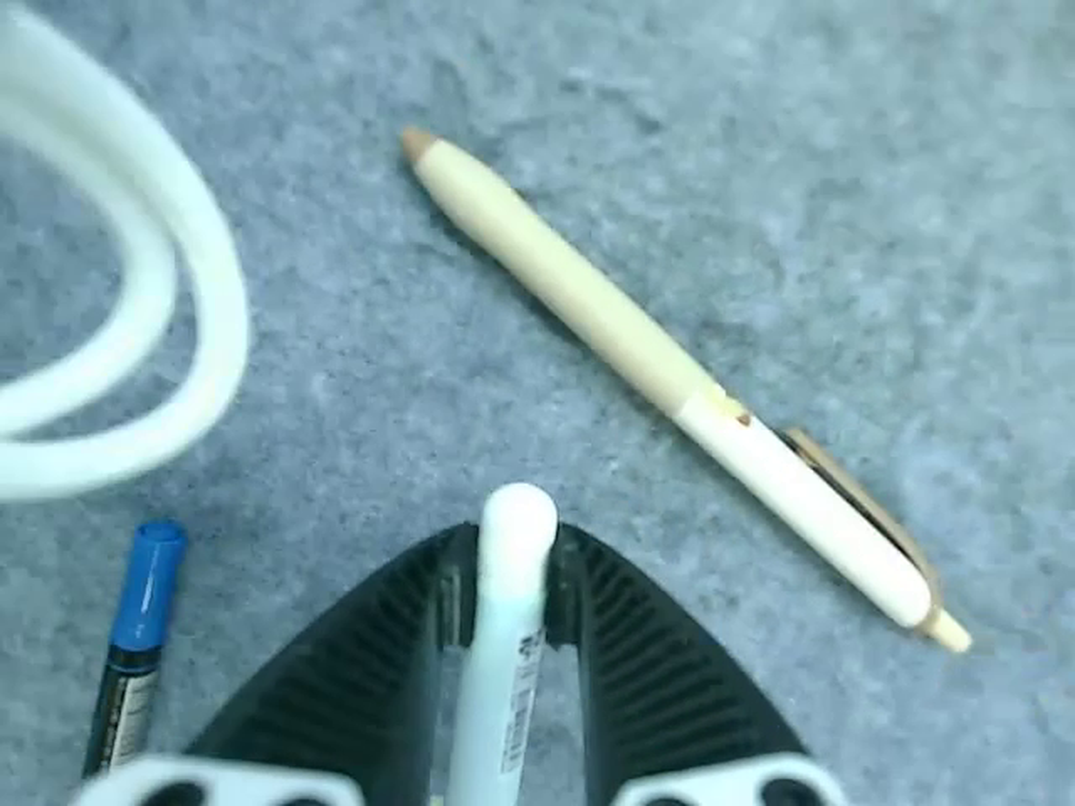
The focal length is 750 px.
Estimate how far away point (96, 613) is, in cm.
16.2
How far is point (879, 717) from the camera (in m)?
0.16
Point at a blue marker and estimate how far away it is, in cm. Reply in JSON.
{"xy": [128, 680], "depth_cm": 15.4}
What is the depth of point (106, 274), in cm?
14.3
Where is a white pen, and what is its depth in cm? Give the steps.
Position in the image: (785, 471)
Endpoints: (405, 129), (970, 636)
Apparent span = sqrt((970 - 405)^2 + (636 - 129)^2) = 759 px
Physical span ≈ 14.4 cm
Depth = focal length * physical span / apparent span = 750 * 14.4 / 759 = 14.2 cm
